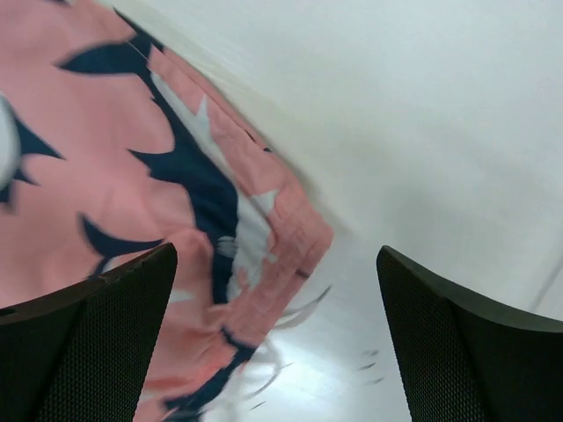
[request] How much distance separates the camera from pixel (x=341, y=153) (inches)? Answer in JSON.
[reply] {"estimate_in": 8.9}
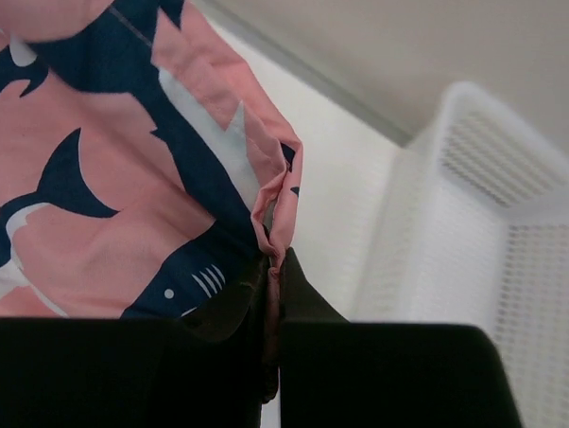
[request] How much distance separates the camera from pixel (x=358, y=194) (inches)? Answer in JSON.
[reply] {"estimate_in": 15.6}
